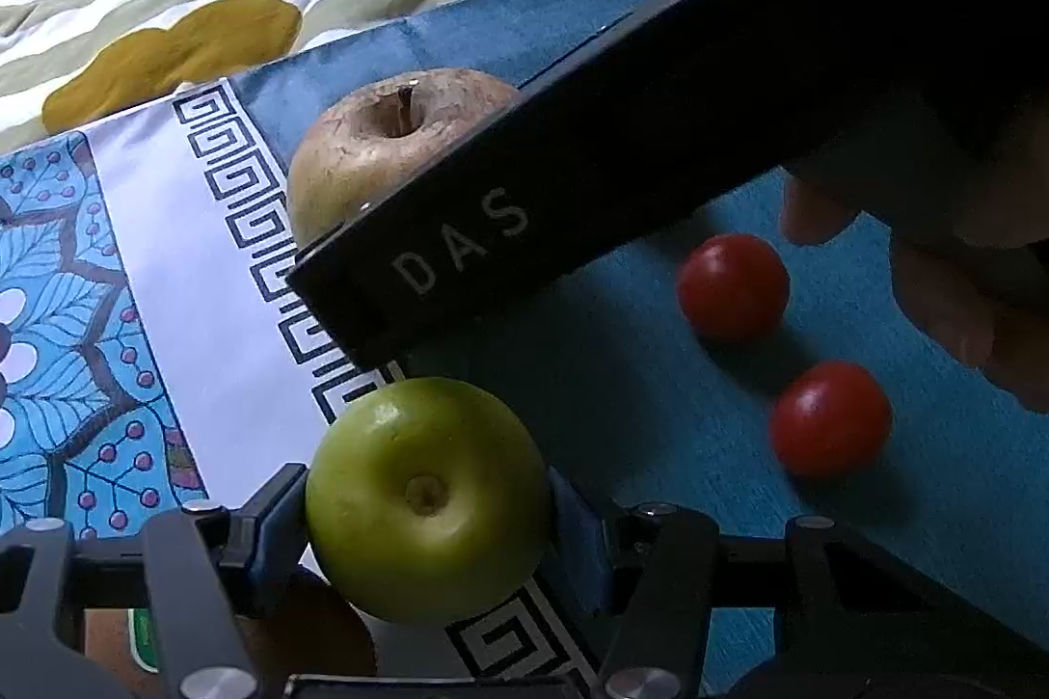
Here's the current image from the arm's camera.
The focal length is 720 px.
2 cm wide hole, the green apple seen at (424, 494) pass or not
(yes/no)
No.
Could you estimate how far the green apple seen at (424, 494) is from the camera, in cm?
Close to 12.2 cm.
